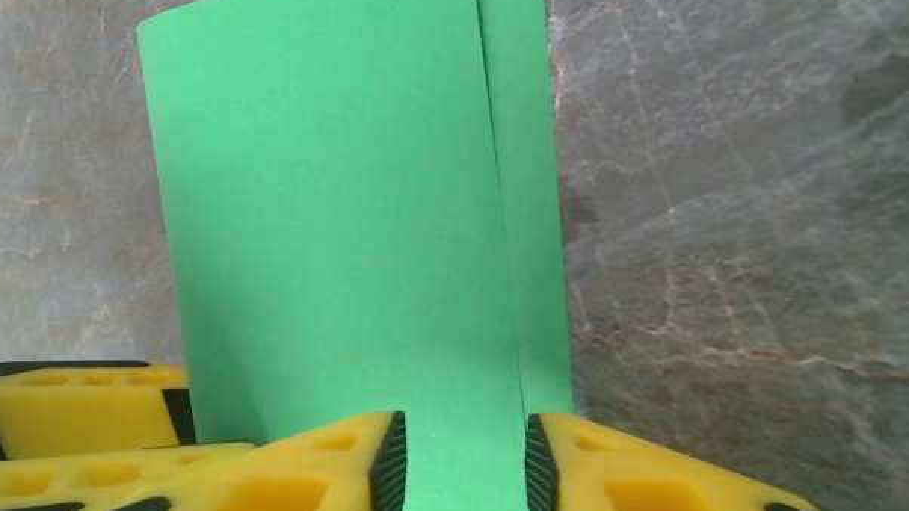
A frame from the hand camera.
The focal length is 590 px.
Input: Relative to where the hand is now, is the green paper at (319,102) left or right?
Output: left
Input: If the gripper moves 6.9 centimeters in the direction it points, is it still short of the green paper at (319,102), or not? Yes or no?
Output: no
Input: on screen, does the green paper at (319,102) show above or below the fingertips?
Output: above
